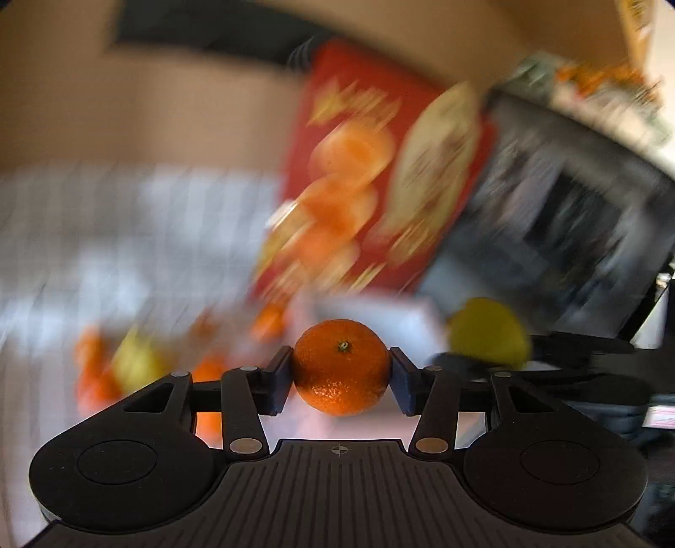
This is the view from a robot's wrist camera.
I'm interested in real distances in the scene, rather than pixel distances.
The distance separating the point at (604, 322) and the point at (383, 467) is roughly fifty-four centimetres.
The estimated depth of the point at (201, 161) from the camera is thirty-three centimetres.
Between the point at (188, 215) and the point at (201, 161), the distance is seven centimetres.
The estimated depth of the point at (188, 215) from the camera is thirty-six centimetres.
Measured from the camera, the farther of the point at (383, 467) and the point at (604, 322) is the point at (604, 322).
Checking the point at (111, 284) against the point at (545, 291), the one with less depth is the point at (111, 284).
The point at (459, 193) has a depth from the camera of forty-one centimetres.
